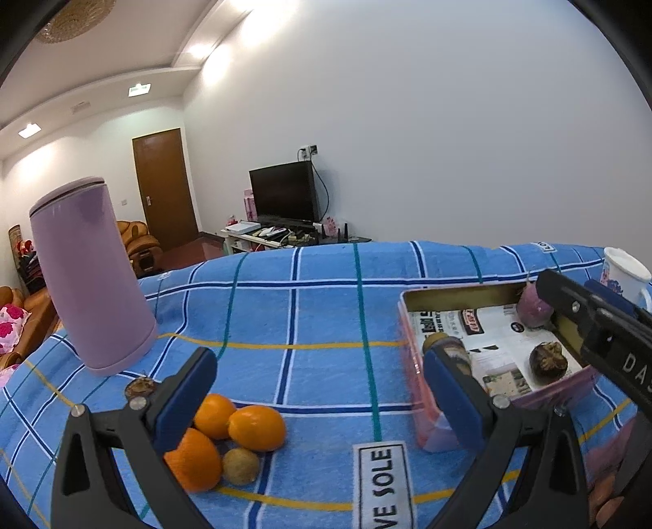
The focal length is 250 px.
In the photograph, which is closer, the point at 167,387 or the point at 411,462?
the point at 167,387

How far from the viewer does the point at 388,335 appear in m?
0.25

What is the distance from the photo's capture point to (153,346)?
267 millimetres

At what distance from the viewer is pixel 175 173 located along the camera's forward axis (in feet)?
11.38

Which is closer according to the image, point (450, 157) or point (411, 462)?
point (411, 462)

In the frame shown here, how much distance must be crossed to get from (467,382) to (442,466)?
3.87 inches

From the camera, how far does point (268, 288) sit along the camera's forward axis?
0.30 metres

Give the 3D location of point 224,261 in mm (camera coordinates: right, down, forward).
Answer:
(-137, -26, 342)

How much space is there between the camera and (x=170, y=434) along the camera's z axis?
0.201 ft

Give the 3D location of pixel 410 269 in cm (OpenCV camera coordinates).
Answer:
(11.1, -1.2, 28.9)

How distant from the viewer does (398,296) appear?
0.907ft

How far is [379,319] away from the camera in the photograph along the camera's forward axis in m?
0.27

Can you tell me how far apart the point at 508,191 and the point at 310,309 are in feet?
3.85

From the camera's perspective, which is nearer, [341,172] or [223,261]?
[223,261]

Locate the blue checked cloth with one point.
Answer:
(326, 309)

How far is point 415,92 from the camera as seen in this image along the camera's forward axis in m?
0.98

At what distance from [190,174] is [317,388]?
4.50 m

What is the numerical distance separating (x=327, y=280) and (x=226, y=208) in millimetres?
3055

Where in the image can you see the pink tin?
(412,391)
